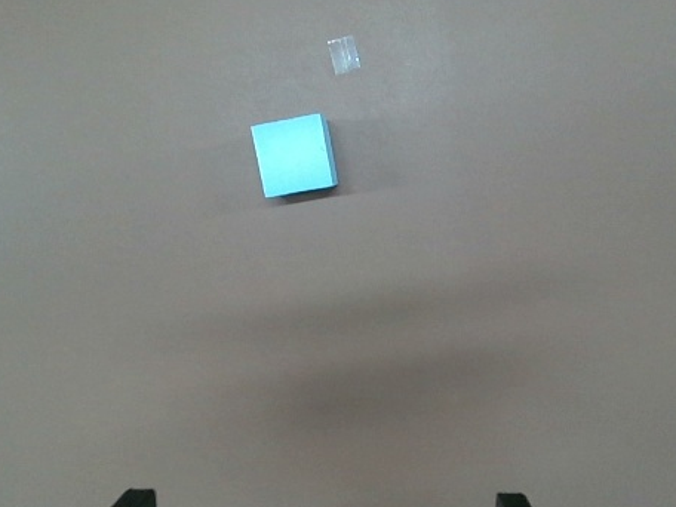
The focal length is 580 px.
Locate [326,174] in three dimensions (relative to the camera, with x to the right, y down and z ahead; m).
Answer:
(-0.009, -0.069, 0.508)

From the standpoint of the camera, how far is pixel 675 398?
0.56 metres

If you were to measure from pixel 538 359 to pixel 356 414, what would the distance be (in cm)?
19.5

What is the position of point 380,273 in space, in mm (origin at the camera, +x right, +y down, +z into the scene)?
(42, 20, 564)

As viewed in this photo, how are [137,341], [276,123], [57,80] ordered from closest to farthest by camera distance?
[276,123] → [57,80] → [137,341]

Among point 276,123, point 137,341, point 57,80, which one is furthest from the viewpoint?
point 137,341

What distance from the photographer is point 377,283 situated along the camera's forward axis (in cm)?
56.6

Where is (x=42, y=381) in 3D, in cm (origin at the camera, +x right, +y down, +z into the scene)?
(-31.0, 13.5, 60.9)

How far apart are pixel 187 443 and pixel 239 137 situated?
1.066 ft

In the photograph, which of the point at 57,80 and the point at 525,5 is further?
the point at 57,80

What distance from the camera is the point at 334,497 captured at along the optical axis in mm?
608

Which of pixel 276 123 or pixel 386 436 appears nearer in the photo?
pixel 276 123

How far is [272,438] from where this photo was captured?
601mm

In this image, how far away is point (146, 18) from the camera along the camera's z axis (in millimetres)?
540

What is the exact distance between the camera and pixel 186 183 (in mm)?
563

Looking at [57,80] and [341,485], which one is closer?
[57,80]

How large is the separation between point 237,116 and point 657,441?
53.6cm

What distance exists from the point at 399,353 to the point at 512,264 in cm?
14.2

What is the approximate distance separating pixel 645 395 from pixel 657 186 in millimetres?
212

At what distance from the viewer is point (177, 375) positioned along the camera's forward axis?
59.7cm

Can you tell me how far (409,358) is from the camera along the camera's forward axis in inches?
22.69

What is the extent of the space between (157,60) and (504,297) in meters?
0.40

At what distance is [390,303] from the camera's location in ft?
1.86
